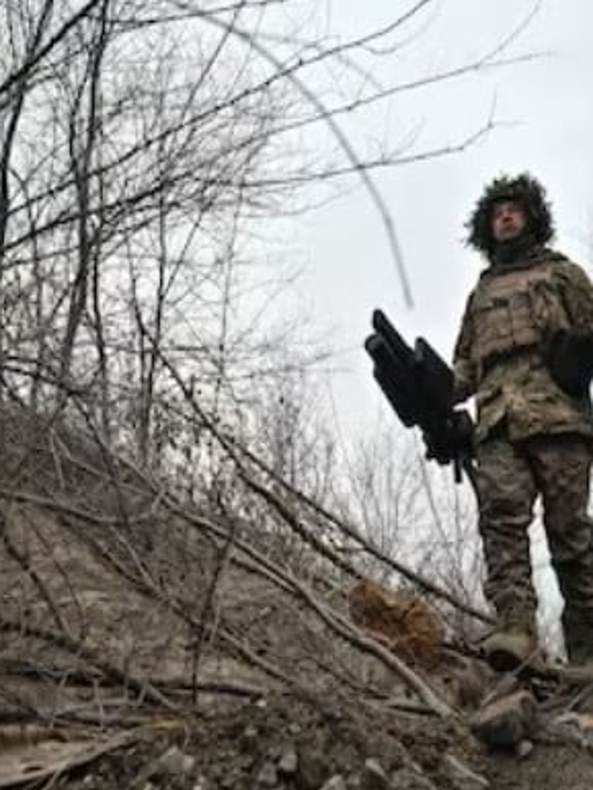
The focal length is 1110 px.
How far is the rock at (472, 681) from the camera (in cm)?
341.6
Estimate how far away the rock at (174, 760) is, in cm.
208.2
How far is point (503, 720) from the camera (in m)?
2.416
